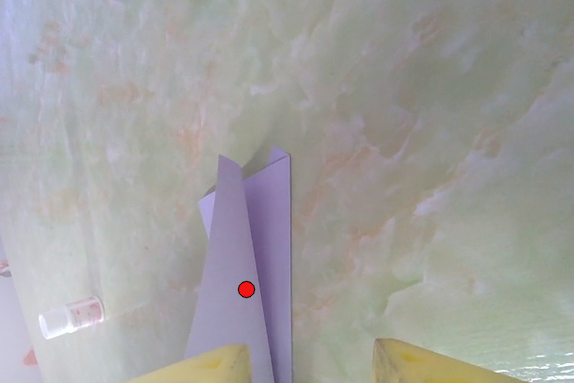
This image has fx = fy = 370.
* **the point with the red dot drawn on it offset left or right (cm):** 3 left
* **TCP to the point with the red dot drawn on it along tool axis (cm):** 9
